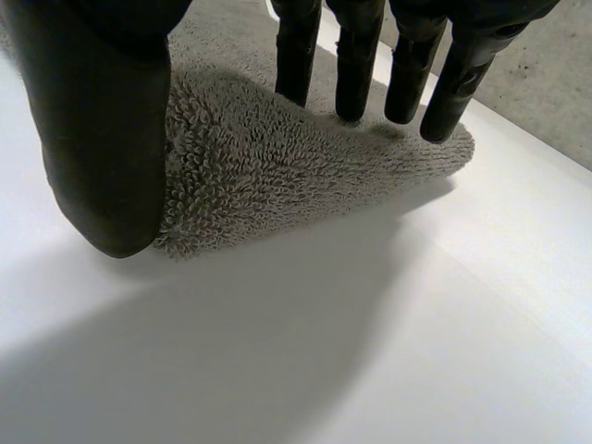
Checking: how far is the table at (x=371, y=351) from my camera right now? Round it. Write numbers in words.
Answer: nine inches
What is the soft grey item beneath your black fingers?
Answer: A towel.
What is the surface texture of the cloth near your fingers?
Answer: It has a fuzzy texture made of many small loops.
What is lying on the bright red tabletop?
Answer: The tabletop is white, not red; a cloth is on it.
